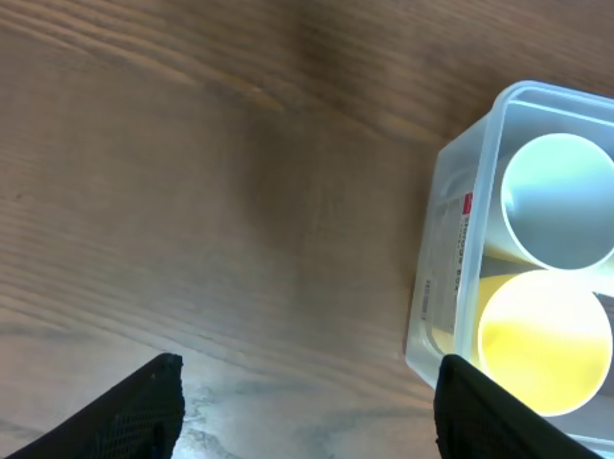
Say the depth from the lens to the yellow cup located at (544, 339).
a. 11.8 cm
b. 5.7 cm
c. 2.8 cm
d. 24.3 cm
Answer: d.
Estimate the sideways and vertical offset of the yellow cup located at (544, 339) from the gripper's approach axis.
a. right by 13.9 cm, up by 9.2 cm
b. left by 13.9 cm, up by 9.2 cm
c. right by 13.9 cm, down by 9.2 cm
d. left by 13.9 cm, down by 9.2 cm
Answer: c.
